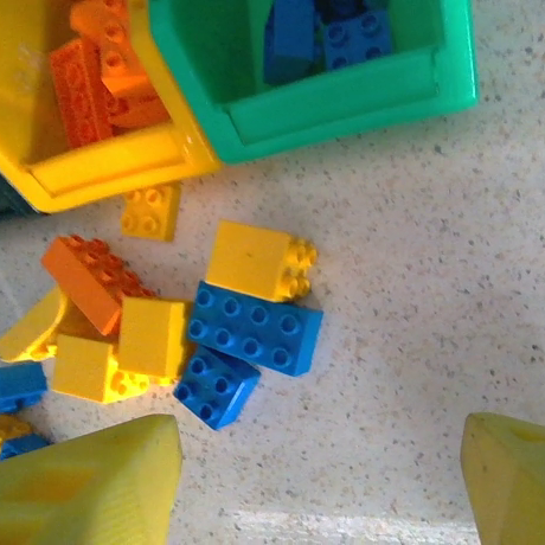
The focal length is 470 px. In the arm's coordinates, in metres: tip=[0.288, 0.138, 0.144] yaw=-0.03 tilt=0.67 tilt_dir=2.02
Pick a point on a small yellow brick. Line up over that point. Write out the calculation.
Small yellow brick: pixel (262, 263)
Spot straight below the gripper: (416, 371)
Gap right in the image ≈ -0.064 m
Gap up in the image ≈ 0.050 m
Image right, in the arm's axes = (cos(yaw), sin(yaw)) = (cos(-0.03), sin(-0.03)) = (1.000, -0.030)
Image up, in the arm's axes = (-sin(yaw), cos(yaw)) = (0.030, 1.000)
Move = gap right × image right + gap up × image up = -0.064 × (1.000, -0.030) + 0.050 × (0.030, 1.000) = (-0.062, 0.052) m
New position = tip + move = (0.288, 0.138) + (-0.062, 0.052) = (0.226, 0.190) m
Length of the move = √((-0.062)² + 0.052²) = 0.081 m
Lined up to begin with (within 0.02 m)? 0.081 ≥ 0.02, so no
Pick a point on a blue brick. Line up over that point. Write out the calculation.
Blue brick: pixel (270, 334)
Spot straight below the gripper: (416, 371)
Gap right in the image ≈ -0.066 m
Gap up in the image ≈ 0.017 m
Image right, in the arm's axes = (cos(yaw), sin(yaw)) = (cos(-0.03), sin(-0.03)) = (1.000, -0.030)
Image up, in the arm's axes = (-sin(yaw), cos(yaw)) = (0.030, 1.000)
Move = gap right × image right + gap up × image up = -0.066 × (1.000, -0.030) + 0.017 × (0.030, 1.000) = (-0.065, 0.019) m
New position = tip + move = (0.288, 0.138) + (-0.065, 0.019) = (0.223, 0.157) m
Length of the move = √((-0.065)² + 0.019²) = 0.068 m
Lined up to begin with (within 0.02 m)? 0.068 ≥ 0.02, so no
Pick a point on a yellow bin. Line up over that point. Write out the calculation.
Yellow bin: pixel (5, 23)
Spot straight below the gripper: (416, 371)
Gap right in the image ≈ -0.205 m
Gap up in the image ≈ 0.186 m
Image right, in the arm's axes = (cos(yaw), sin(yaw)) = (cos(-0.03), sin(-0.03)) = (1.000, -0.030)
Image up, in the arm's axes = (-sin(yaw), cos(yaw)) = (0.030, 1.000)
Move = gap right × image right + gap up × image up = -0.205 × (1.000, -0.030) + 0.186 × (0.030, 1.000) = (-0.199, 0.192) m
New position = tip + move = (0.288, 0.138) + (-0.199, 0.192) = (0.089, 0.330) m
Length of the move = √((-0.199)² + 0.192²) = 0.277 m
Lined up to begin with (within 0.02 m)? 0.277 ≥ 0.02, so no
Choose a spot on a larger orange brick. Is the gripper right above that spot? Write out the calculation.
Larger orange brick: pixel (91, 275)
Spot straight below the gripper: (416, 371)
Gap right in the image ≈ -0.166 m
Gap up in the image ≈ 0.049 m
Image right, in the arm's axes = (cos(yaw), sin(yaw)) = (cos(-0.03), sin(-0.03)) = (1.000, -0.030)
Image up, in the arm's axes = (-sin(yaw), cos(yaw)) = (0.030, 1.000)
Move = gap right × image right + gap up × image up = -0.166 × (1.000, -0.030) + 0.049 × (0.030, 1.000) = (-0.165, 0.054) m
New position = tip + move = (0.288, 0.138) + (-0.165, 0.054) = (0.123, 0.192) m
Length of the move = √((-0.165)² + 0.054²) = 0.174 m
Lined up (within 0.02 m)? 0.174 ≥ 0.02, so no
